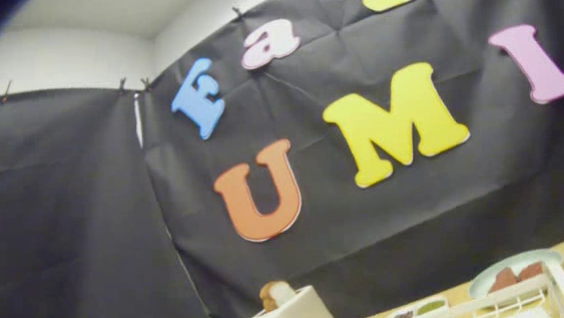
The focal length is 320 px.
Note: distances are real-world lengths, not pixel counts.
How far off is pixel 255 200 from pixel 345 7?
829 mm

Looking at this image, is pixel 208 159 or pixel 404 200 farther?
pixel 208 159

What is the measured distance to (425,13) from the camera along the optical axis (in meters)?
0.916

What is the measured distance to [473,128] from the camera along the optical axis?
0.775 m

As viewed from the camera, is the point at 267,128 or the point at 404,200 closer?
the point at 404,200

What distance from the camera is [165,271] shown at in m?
1.059

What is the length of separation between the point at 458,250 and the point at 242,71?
3.371 ft

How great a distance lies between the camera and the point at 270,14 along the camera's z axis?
3.978 feet

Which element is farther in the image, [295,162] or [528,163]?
[295,162]

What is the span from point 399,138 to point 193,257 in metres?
0.825

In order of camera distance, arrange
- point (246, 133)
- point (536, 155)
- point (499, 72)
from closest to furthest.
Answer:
point (536, 155), point (499, 72), point (246, 133)

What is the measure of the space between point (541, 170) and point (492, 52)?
43.7 cm

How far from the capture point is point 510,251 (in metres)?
0.651

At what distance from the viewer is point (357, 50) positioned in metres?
0.994

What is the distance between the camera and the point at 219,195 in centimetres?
115.3

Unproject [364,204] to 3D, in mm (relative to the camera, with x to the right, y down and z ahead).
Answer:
(234, 148, 892)

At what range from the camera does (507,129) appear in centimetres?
71.3

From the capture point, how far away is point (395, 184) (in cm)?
85.9

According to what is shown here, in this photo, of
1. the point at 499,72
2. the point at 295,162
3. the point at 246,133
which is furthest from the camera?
the point at 246,133

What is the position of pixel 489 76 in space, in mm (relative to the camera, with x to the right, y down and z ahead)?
(551, -308, 771)

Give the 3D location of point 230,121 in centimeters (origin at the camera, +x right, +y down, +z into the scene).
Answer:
(-19.5, -15.8, 117.0)

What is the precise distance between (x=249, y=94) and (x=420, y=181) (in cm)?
68.9

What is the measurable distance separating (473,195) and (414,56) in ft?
1.713
